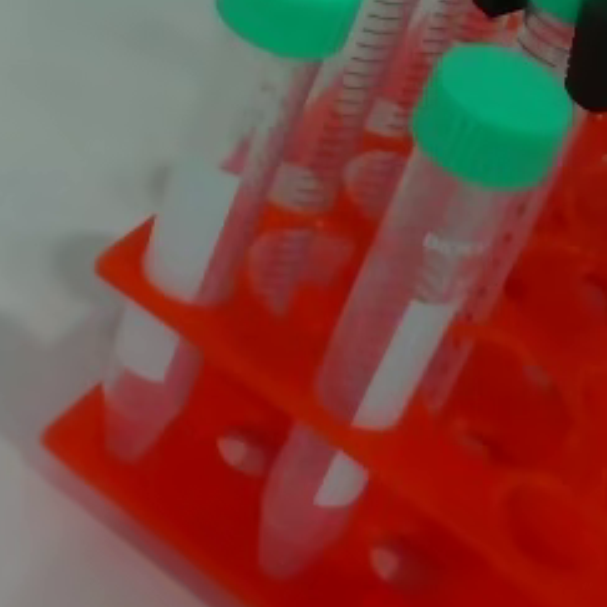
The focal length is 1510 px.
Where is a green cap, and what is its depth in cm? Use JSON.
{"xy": [496, 115], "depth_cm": 20.2}
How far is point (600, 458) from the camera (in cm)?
25.8
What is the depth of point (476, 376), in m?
0.280
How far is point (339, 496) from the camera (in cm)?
24.7
